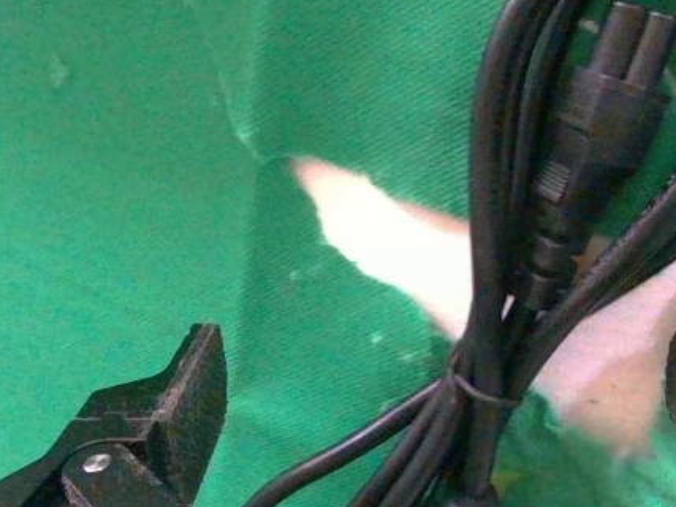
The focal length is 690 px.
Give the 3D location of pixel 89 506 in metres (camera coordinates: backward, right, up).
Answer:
(-0.099, -0.035, -0.036)

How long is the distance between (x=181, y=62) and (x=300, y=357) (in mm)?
88

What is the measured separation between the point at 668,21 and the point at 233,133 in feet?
0.374

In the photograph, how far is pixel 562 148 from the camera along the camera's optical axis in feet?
0.450

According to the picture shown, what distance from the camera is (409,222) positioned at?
0.580ft

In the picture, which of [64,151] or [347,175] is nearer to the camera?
[347,175]

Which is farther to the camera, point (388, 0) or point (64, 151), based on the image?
point (64, 151)

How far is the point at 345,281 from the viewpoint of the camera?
7.46 inches

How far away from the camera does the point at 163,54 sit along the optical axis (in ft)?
0.653

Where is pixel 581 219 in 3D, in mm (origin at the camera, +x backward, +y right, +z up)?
(-139, 50, 7)

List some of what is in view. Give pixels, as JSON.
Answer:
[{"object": "power cord", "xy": [618, 157]}]

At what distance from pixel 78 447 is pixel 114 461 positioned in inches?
0.42

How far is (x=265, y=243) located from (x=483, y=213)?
7.7 cm

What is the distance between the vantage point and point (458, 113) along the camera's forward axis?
6.47 inches

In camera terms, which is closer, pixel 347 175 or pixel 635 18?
pixel 635 18

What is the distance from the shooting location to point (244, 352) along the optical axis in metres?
0.212

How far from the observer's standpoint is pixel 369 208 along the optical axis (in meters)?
0.181

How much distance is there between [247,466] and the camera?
22.2cm
